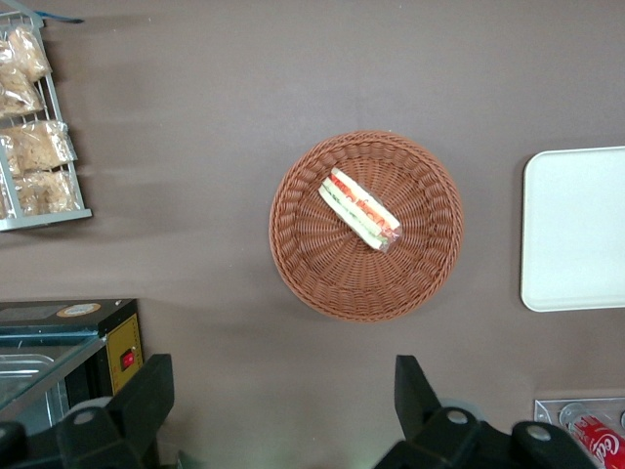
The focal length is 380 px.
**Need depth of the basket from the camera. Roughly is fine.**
63 cm.

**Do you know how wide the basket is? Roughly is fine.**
29 cm.

